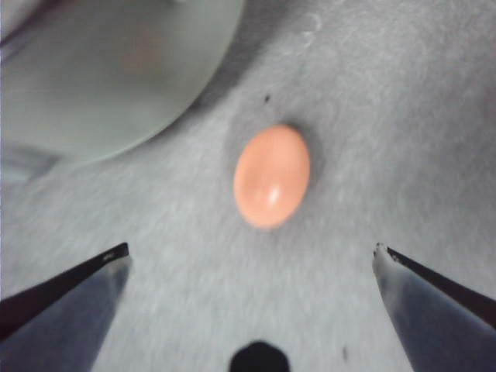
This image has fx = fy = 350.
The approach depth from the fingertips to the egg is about 2.8 inches.
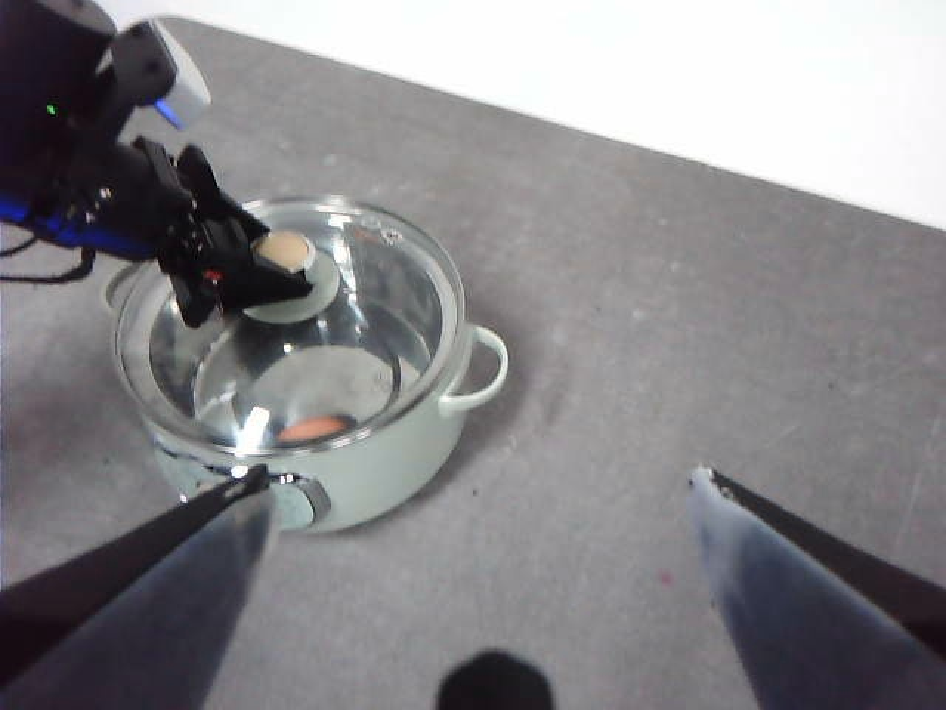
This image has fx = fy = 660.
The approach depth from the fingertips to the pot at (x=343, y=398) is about 15.3 inches.
